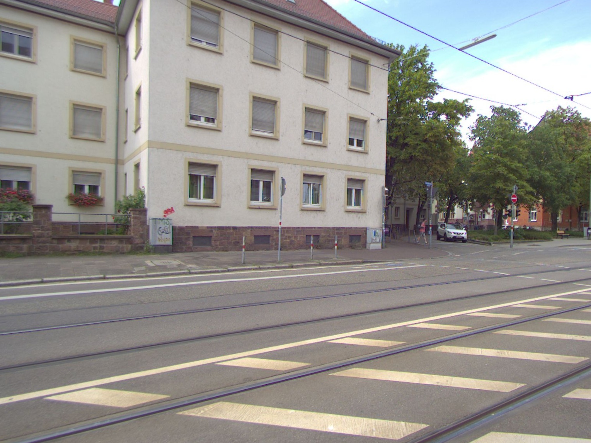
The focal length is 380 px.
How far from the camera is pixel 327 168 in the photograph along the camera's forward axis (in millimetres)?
18679

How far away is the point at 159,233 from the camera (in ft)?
46.8

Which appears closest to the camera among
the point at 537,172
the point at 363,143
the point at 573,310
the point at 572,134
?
the point at 573,310

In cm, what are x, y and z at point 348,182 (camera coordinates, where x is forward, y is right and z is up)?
(1959, 273, 195)

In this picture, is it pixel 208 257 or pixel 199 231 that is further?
pixel 199 231

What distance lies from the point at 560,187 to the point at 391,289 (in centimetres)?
4421

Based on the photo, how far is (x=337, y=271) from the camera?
1062cm

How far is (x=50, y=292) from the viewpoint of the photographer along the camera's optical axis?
23.6ft

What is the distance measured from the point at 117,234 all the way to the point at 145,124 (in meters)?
4.00

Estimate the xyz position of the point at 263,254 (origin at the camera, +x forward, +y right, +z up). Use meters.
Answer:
(14.40, -1.21, -1.20)

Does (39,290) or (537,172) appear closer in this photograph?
(39,290)

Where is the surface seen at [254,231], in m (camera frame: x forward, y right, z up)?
(16.80, -1.81, -0.44)

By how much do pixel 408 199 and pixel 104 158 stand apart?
4685 centimetres

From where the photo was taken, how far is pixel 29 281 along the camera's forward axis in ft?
28.6

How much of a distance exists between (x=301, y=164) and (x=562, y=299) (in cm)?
1233

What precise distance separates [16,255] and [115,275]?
14.1ft

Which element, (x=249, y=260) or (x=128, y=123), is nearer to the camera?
(x=249, y=260)

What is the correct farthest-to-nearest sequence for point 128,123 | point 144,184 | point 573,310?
point 128,123
point 144,184
point 573,310

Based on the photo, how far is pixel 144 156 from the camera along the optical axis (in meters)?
14.3

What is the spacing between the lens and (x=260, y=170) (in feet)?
55.7

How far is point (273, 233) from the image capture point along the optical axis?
17153mm

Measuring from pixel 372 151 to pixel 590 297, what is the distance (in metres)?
13.7

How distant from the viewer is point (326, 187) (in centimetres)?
1871
